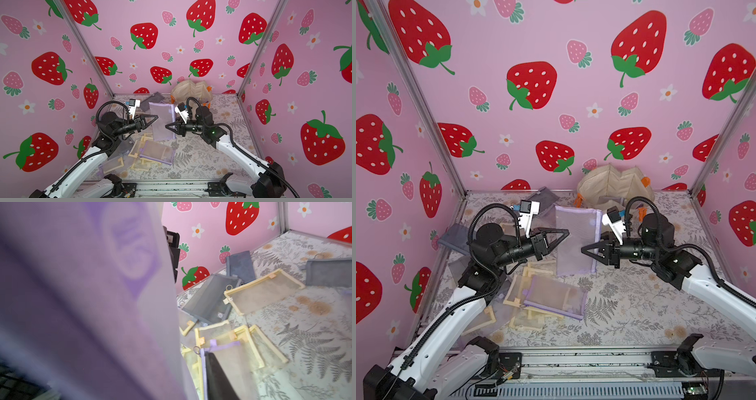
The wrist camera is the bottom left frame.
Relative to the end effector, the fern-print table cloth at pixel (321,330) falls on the right.
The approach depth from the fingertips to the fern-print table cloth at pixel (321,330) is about 19 cm.
